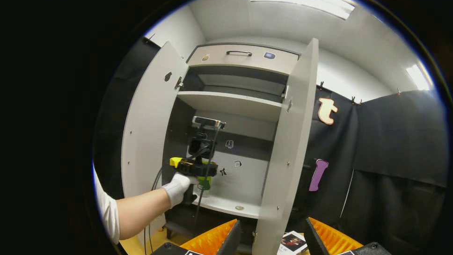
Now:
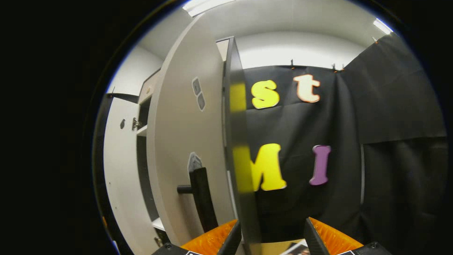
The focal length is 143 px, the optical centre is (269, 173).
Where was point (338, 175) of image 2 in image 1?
[327, 187]
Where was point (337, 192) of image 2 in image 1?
[323, 201]
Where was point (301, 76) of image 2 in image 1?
[325, 98]
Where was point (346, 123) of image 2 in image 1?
[346, 148]
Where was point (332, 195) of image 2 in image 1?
[318, 203]
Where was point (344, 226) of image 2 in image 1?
hidden
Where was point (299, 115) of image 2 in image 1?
[314, 131]
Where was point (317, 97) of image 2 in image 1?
[332, 121]
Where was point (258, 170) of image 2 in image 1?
hidden
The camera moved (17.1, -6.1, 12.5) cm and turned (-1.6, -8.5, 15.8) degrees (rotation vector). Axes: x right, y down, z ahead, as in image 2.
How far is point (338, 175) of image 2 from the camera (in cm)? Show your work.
In image 1: (327, 187)
Lens distortion: too large to triangulate
Estimated depth ≈ 82.1 cm
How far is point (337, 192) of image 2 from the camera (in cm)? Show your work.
In image 1: (323, 201)
Lens distortion: too large to triangulate
Estimated depth ≈ 83.9 cm
